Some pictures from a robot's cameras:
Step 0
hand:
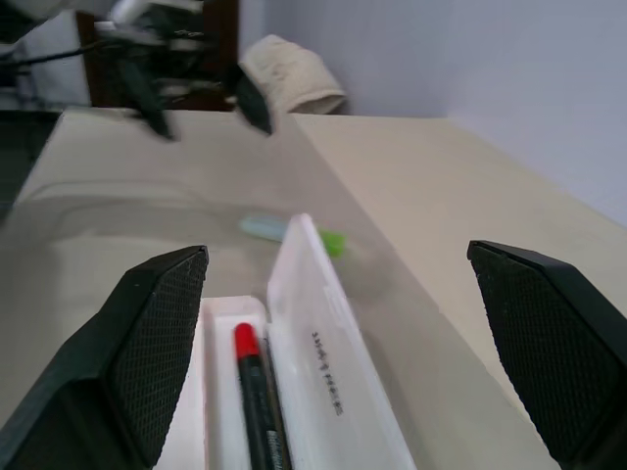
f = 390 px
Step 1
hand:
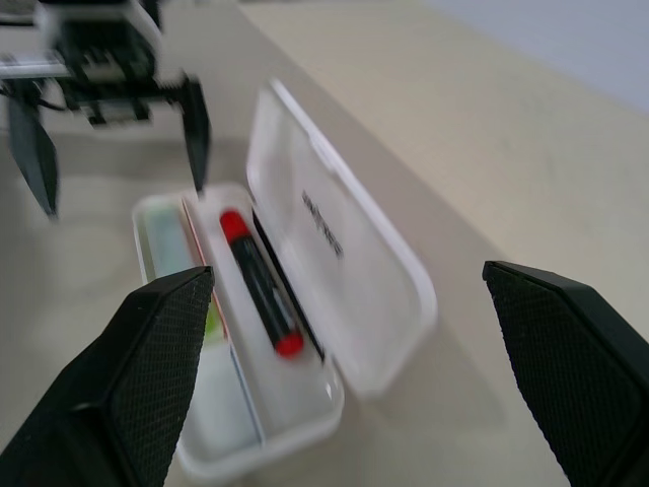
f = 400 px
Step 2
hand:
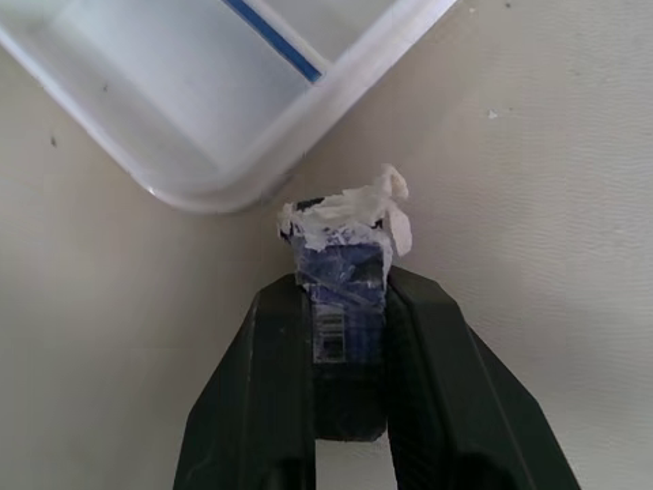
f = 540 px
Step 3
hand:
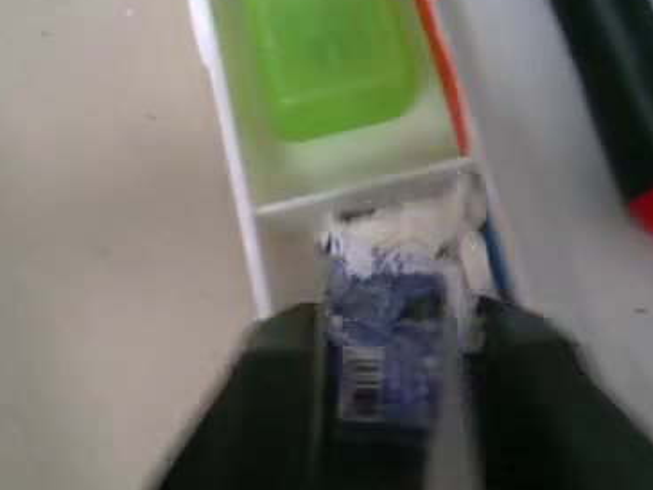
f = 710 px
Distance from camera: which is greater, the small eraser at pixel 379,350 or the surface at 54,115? the surface at 54,115
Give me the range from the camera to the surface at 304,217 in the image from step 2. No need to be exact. about 3 inches
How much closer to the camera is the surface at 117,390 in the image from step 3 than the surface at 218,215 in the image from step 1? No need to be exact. 7 inches
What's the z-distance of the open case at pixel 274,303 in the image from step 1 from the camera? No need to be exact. about 10 inches
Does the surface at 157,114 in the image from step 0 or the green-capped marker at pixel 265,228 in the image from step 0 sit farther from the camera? the green-capped marker at pixel 265,228 in the image from step 0
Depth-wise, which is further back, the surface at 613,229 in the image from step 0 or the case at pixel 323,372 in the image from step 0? the surface at 613,229 in the image from step 0
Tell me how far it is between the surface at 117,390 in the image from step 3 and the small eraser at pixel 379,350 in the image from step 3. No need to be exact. about 2 inches
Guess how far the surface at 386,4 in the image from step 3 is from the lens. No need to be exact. about 5 inches
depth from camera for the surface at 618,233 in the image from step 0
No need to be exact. about 21 inches
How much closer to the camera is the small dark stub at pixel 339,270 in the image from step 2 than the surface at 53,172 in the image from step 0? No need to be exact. 14 inches
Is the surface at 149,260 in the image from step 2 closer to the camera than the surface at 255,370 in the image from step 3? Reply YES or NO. NO
